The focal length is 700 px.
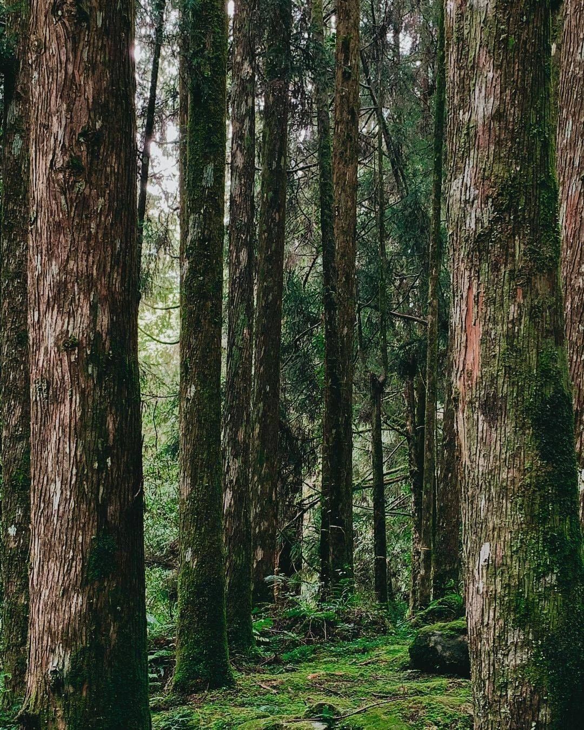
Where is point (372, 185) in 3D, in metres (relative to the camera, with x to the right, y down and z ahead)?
(1.94, -4.34, 17.03)

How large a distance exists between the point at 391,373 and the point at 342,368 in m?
6.40

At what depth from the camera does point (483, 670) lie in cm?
326

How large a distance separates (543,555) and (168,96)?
12.6 meters

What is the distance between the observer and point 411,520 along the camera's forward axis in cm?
1788

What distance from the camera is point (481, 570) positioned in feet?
10.8

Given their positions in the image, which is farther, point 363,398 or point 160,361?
point 160,361

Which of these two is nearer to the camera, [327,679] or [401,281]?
[327,679]

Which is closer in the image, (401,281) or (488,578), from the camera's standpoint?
(488,578)

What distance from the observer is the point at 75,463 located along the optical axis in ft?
13.2

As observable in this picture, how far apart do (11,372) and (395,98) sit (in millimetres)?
12261

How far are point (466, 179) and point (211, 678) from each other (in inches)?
184

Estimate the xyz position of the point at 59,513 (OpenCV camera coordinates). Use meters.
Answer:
(-1.32, 0.84, 3.99)

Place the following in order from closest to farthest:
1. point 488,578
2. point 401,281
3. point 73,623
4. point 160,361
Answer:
point 488,578
point 73,623
point 401,281
point 160,361

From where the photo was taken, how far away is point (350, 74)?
11.8 m

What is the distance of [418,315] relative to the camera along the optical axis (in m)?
17.0

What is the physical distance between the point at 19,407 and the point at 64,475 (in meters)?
2.85

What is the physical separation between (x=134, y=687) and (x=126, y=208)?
9.36ft

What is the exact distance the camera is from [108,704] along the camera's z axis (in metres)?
3.96

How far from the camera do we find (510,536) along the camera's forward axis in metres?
3.23

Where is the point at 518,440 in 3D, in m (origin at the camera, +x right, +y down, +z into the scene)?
(1.06, 0.35, 3.29)

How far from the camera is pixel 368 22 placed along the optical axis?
15516mm

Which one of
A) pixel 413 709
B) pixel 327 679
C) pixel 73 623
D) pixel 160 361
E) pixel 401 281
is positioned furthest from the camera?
pixel 160 361
